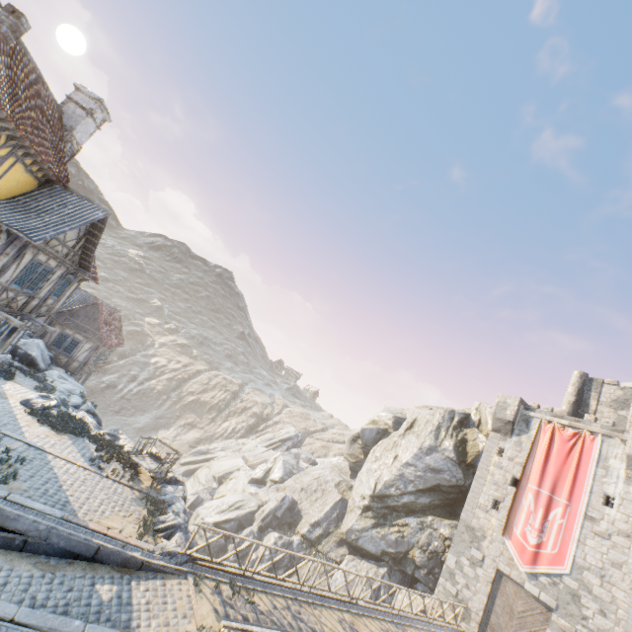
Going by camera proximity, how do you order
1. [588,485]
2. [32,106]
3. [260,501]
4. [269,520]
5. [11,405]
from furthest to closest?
[260,501] > [269,520] > [588,485] > [11,405] > [32,106]

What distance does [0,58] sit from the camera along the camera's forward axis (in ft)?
33.6

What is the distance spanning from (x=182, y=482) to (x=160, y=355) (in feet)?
177

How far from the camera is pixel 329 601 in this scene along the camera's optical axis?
13.6m

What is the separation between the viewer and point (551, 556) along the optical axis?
17.5 meters

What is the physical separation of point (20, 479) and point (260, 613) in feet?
30.4

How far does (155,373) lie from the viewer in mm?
57562

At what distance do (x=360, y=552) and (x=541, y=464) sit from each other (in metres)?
16.2

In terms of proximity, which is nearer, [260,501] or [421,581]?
[421,581]

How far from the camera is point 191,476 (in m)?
40.7

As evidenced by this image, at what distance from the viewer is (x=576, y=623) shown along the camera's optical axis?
15609 millimetres

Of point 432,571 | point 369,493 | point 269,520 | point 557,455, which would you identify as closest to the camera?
point 557,455

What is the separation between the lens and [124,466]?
48.5 feet

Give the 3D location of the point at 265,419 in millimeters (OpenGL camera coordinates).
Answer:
(-10169, -20635, -63188)

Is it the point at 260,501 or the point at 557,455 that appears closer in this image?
the point at 557,455

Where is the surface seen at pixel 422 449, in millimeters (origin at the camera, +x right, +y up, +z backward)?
(9133, -11512, -27188)

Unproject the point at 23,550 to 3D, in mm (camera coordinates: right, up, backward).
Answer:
(-8484, -6796, -9156)

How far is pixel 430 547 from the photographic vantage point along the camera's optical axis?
23.5 meters

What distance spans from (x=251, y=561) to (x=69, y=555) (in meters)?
22.2

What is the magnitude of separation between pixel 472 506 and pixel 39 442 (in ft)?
83.1

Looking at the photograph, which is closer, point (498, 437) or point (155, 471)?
point (155, 471)

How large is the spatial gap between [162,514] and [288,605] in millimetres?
6093

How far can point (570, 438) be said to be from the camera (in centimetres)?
1972
